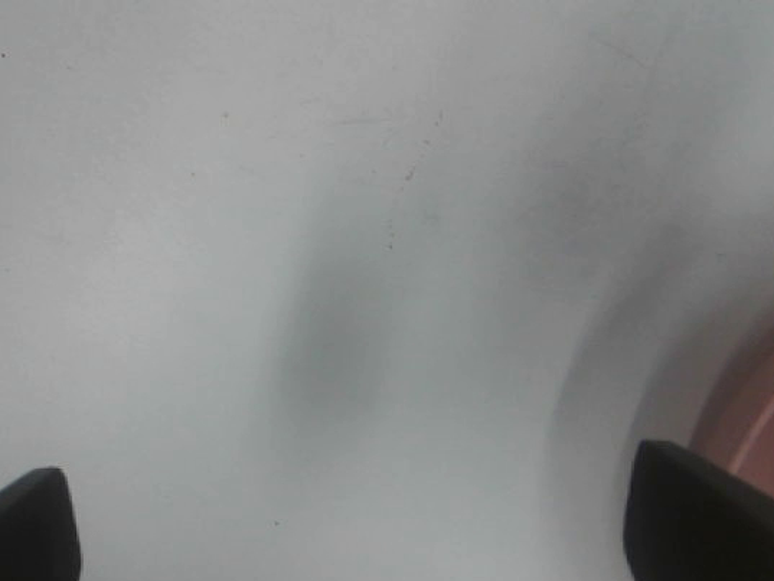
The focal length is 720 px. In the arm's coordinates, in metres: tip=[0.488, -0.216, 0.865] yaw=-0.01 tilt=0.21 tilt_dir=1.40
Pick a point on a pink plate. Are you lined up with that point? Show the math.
Pink plate: at (755, 418)
Where the gripper would land: (315, 363)
Gap right in the picture ≈ 0.133 m
Gap up in the picture ≈ -0.014 m
Picture right, in the arm's axes = (cos(yaw), sin(yaw)) = (cos(-0.01), sin(-0.01)) = (1.000, -0.010)
Picture up, in the arm's axes = (-sin(yaw), cos(yaw)) = (0.010, 1.000)
Move = gap right · picture right + gap up · picture up = 0.133 · (1.000, -0.010) + (-0.014) · (0.010, 1.000) = (0.133, -0.015) m
Goal = tip + move = (0.488, -0.216) + (0.133, -0.015) = (0.621, -0.231) m
Distance to move = √(0.133² + (-0.015)²) = 0.134 m
Lined up (within 0.02 m)? 0.134 ≥ 0.02, so no
